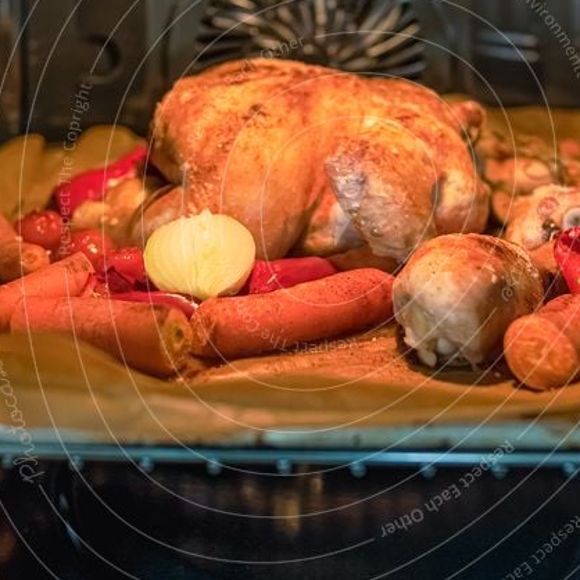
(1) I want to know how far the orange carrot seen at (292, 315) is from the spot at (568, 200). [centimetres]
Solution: 21.1 centimetres
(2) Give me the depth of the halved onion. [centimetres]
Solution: 95.4 centimetres
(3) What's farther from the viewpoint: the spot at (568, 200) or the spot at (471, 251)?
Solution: The spot at (568, 200)
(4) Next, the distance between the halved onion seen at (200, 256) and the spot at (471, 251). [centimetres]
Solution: 17.2 centimetres
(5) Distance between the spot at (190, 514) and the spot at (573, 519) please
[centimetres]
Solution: 18.2 centimetres
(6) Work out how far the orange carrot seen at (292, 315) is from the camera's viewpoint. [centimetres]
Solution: 91.2 centimetres
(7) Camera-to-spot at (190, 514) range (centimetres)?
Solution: 86.2 centimetres
